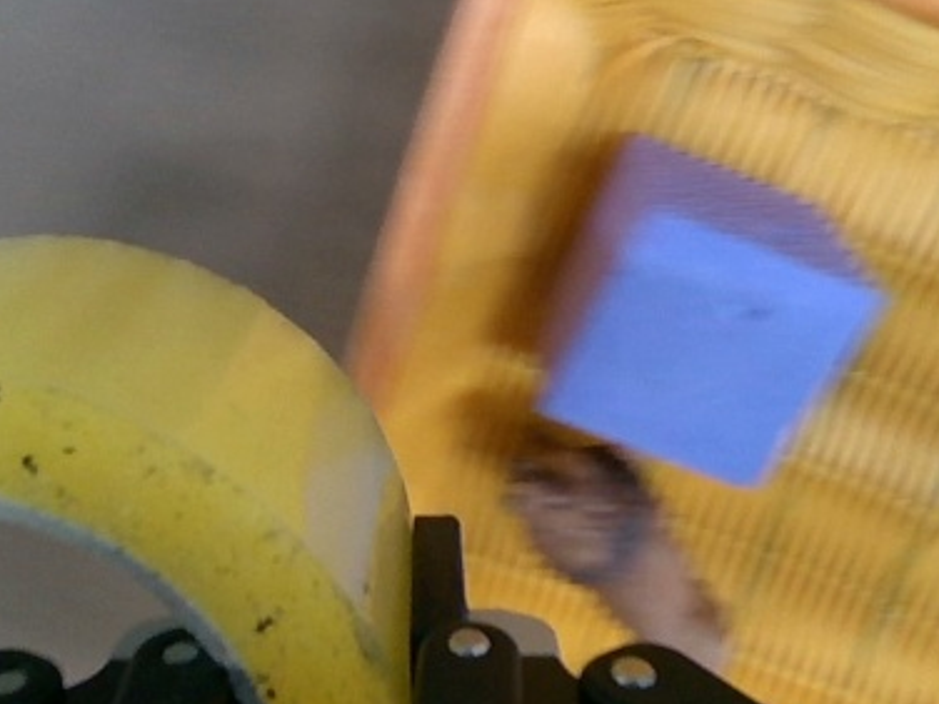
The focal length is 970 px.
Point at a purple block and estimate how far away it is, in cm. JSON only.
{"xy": [715, 303], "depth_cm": 22.7}
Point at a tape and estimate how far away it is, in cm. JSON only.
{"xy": [98, 395], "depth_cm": 10.0}
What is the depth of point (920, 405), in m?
0.29
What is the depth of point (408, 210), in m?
0.23
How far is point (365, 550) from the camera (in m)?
0.12
